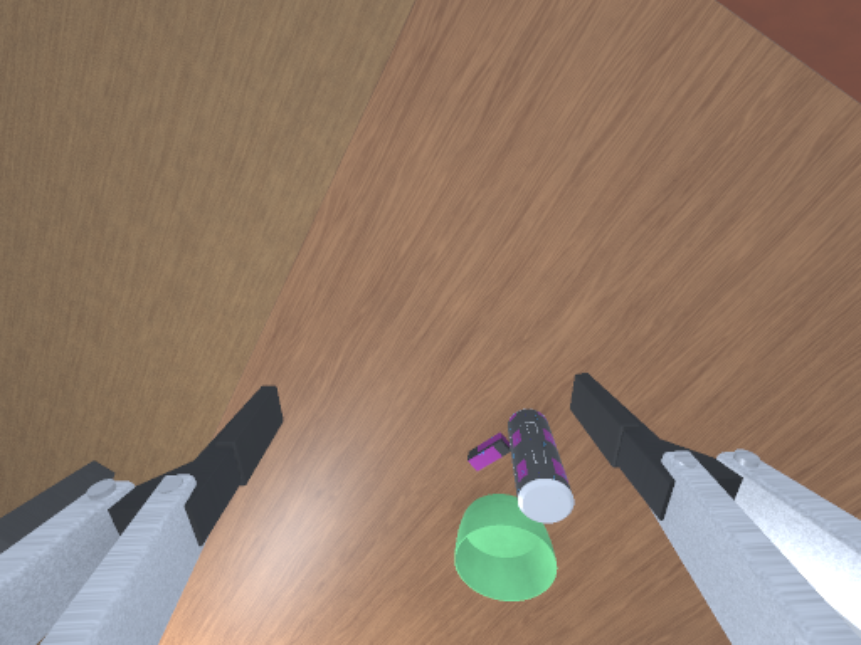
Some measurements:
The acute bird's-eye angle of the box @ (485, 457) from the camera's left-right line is 41°.
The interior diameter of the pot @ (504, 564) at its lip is 0.131 meters.
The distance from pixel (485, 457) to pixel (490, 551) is 0.185 meters.
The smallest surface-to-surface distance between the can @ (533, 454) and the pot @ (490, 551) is 0.085 meters.
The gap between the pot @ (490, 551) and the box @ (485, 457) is 0.053 meters.
